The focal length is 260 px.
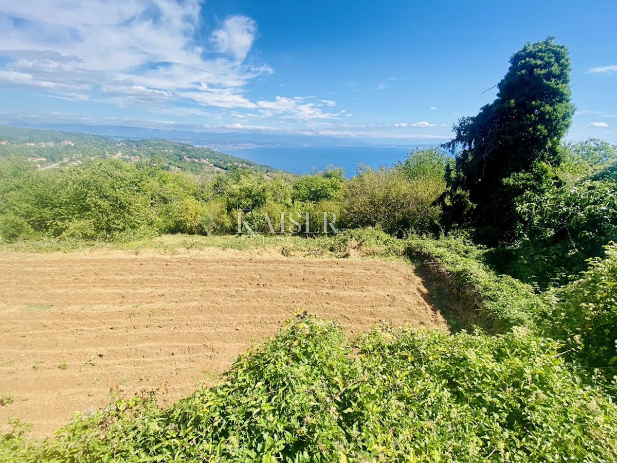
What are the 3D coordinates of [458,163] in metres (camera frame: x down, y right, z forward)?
(-2.82, 6.23, 10.66)

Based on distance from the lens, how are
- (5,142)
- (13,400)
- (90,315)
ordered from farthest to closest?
(5,142), (90,315), (13,400)

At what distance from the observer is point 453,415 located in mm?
1909

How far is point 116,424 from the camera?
6.13ft

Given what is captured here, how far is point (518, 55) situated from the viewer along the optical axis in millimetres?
8977

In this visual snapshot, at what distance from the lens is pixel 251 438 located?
5.61 ft

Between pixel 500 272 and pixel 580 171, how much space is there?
5962 millimetres

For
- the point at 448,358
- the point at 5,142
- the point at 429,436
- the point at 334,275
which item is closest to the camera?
the point at 429,436

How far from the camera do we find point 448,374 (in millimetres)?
2379

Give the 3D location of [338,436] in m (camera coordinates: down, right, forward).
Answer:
(1.35, 0.20, 1.70)

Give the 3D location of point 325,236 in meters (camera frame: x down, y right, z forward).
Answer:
(0.26, 0.87, 13.48)

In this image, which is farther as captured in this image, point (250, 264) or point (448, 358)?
point (250, 264)

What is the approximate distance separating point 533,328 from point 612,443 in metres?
2.41

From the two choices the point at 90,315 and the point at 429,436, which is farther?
the point at 90,315

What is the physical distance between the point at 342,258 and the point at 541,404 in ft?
29.3

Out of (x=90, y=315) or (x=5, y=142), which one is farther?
(x=5, y=142)

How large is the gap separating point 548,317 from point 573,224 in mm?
3419

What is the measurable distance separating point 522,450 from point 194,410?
7.87ft

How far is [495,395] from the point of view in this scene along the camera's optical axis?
83.7 inches

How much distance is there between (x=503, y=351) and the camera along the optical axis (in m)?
2.62

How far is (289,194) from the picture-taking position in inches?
741

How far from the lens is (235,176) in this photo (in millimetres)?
31234

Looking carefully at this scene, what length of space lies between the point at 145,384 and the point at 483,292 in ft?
25.0
